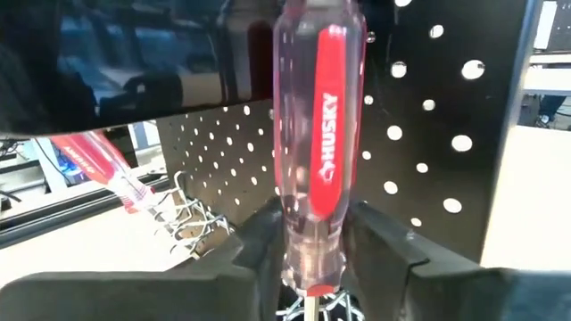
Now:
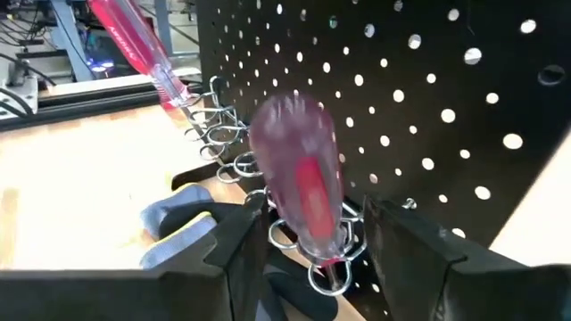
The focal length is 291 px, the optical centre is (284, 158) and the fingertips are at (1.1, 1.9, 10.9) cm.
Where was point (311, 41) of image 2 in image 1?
[258, 132]
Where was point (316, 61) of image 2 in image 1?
[265, 150]
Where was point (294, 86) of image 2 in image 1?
[251, 174]
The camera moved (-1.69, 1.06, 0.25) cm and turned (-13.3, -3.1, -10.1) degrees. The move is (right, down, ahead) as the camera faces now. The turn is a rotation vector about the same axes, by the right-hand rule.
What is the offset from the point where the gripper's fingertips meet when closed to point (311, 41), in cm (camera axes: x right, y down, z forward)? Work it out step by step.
In image 1: (258, 132)
Lens distortion: small
With the camera's turn undone = (258, 132) rotated by (13.3, 3.1, 10.1) degrees = (284, 59)
Disparity in x = 284 − 311 = -27 px
Pixels from centre = 284 − 284 = 0 px
Depth = (focal length × move right − pixels from centre × move ahead) / disparity = (291 × (-1.69) − 0 × 0.25) / (-27) = (-491.79 − 0) / (-27) = -491.79 / (-27) = 18.2 cm
Right of the camera = (x − centre x) × depth / focal length = (311 − 284) × 18.2 / 291 = 1.7 cm
Down from the camera = (y − centre y) × depth / focal length = (41 − 158) × 18.2 / 291 = -7.3 cm
From the fingertips = (right, down, depth) − fingertips = (1.7, -7.3, 18.2) − (1.1, 1.9, 10.9) = (0.6, -9.2, 7.3) cm
Would closing now pinch that exact spot? no
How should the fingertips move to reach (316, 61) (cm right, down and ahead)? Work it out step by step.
In image 1: (265, 150)
Lens distortion: small
With the camera's turn undone = (265, 150) rotated by (13.3, 3.1, 10.1) degrees = (288, 79)
Disparity in x = 288 − 316 = -28 px
Pixels from centre = 288 − 284 = 4 px
Depth = (focal length × move right − pixels from centre × move ahead) / disparity = (291 × (-1.69) − 4 × 0.25) / (-28) = (-491.79 − 1) / (-28) = -492.79 / (-28) = 17.6 cm
Right of the camera = (x − centre x) × depth / focal length = (316 − 284) × 17.6 / 291 = 1.9 cm
Down from the camera = (y − centre y) × depth / focal length = (61 − 158) × 17.6 / 291 = -5.9 cm
From the fingertips = (right, down, depth) − fingertips = (1.9, -5.9, 17.6) − (1.1, 1.9, 10.9) = (0.8, -7.8, 6.7) cm
Would closing now pinch that exact spot? no
